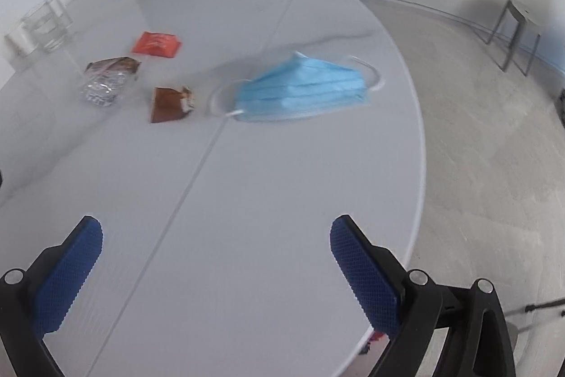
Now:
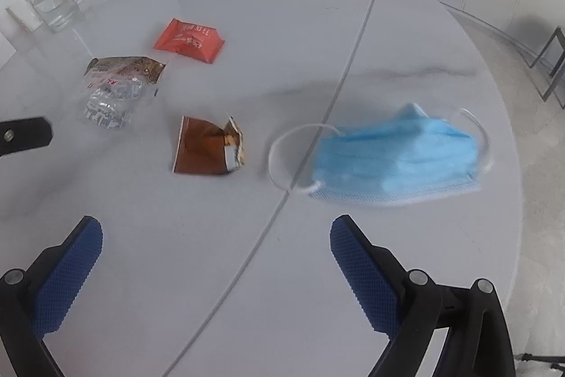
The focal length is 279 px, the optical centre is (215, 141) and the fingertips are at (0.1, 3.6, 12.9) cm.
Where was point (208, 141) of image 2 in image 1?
[171, 97]
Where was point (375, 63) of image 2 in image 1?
[286, 40]
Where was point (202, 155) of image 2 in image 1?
[167, 108]
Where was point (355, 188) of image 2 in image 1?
[265, 109]
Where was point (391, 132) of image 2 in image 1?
[282, 70]
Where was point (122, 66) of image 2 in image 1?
[111, 64]
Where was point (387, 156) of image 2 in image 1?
[281, 84]
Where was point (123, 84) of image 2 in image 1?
[113, 77]
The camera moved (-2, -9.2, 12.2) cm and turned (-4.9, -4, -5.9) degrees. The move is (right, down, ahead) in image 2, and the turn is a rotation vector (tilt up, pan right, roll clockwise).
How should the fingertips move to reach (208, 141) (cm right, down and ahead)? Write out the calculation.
Match in image 1: (171, 97)
Lens distortion: small
With the camera's turn undone = (171, 97) rotated by (4.9, 4, 5.9) degrees = (196, 69)
Shift in y = 69 - 141 = -72 px
Pixels from centre = 69 - 141 = -72 px
Depth = (focal length * move down - pixels from centre * move ahead) / shift = (279 * (-9.2) - (-72) * 12.2) / (-72) = (-2566.8 - (-878.4)) / (-72) = -1688.4 / (-72) = 23.5 cm
Right of the camera = (x - centre x) * depth / focal length = (208 - 215) * 23.5 / 279 = -0.6 cm
Down from the camera = (y - centre y) * depth / focal length = (141 - 141) * 23.5 / 279 = 0.0 cm
From the fingertips = (right, down, depth) - fingertips = (-0.6, 0.0, 23.5) - (0.1, 3.6, 12.9) = (-0.7, -3.6, 10.6) cm
Between the fingers? no
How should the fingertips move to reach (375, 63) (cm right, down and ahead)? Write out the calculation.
Match in image 1: (286, 40)
Lens distortion: too large to triangulate
Depth ≈ 25.7 cm
Right of the camera ≈ 17.3 cm
Down from the camera ≈ -8.3 cm
From the fingertips = (right, down, depth) - fingertips = (17.3, -8.3, 25.7) - (0.1, 3.6, 12.9) = (17.2, -11.9, 12.8) cm
Between the fingers? no
